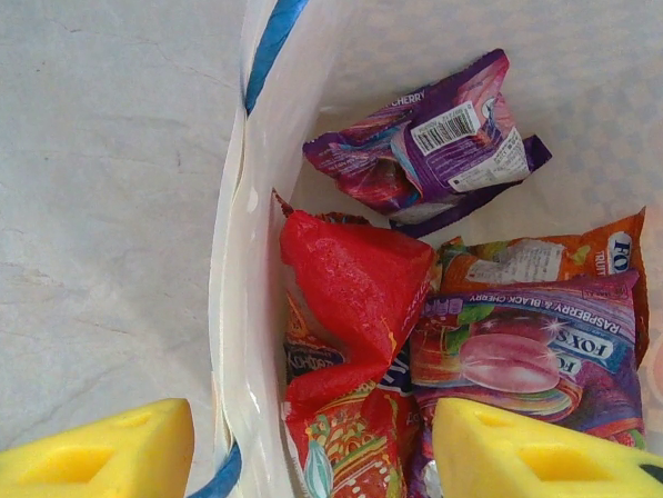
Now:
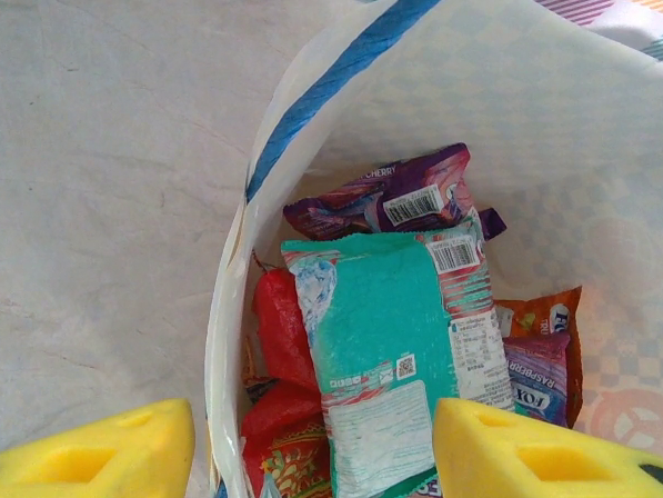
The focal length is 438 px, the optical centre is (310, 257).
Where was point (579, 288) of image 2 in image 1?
[643, 210]
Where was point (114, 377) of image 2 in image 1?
[147, 341]
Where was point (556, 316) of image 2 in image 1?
[616, 246]
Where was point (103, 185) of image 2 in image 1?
[118, 148]
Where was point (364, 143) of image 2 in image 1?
[381, 66]
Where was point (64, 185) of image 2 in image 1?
[79, 151]
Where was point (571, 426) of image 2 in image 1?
[637, 366]
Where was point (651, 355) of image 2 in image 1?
out of view
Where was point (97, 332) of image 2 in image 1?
[126, 298]
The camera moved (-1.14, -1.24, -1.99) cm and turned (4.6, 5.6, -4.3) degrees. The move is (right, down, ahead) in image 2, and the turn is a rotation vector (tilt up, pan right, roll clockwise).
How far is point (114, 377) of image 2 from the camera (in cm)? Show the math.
Match in image 1: (147, 341)
Lens distortion: small
Without the rotation = (147, 341) rotated by (-4.6, -5.6, 4.3) degrees = (85, 368)
Shift in x = 85 - 114 = -29 px
Pixels from centre = 85 - 310 = -225 px
Depth = (focal length * move right - pixels from centre * move ahead) / shift = (438 * (-1.14) - (-225) * (-1.99)) / (-29) = (-499.32 - 447.75) / (-29) = -947.07 / (-29) = 32.7 cm
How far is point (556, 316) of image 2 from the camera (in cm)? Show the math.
Match in image 1: (616, 246)
Lens distortion: small
Without the rotation = (616, 246) rotated by (-4.6, -5.6, 4.3) degrees = (556, 301)
Shift in y = 301 - 316 = -15 px
Pixels from centre = 301 - 257 = 44 px
Depth = (focal length * move down - pixels from centre * move ahead) / shift = (438 * (-1.24) - 44 * (-1.99)) / (-15) = (-543.12 - (-87.56)) / (-15) = -455.56 / (-15) = 30.4 cm
